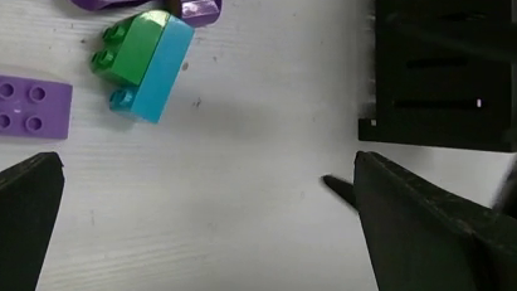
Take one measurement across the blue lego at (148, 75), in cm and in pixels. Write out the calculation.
Real span ≈ 6.5 cm
Opposite edges: (131, 117), (174, 16)
Span in pixels = √((174 − 131)² + (117 − 16)²) = 110 px
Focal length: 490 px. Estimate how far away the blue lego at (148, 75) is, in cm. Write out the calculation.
Depth = focal length × real span ÷ span in pixels = 490 × 6.5 ÷ 110 = 29.0 cm
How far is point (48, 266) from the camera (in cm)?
28.5
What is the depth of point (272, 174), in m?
0.375
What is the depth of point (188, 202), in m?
0.335
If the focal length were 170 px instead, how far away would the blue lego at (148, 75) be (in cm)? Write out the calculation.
Depth = focal length × real span ÷ span in pixels = 170 × 6.5 ÷ 110 = 10.0 cm
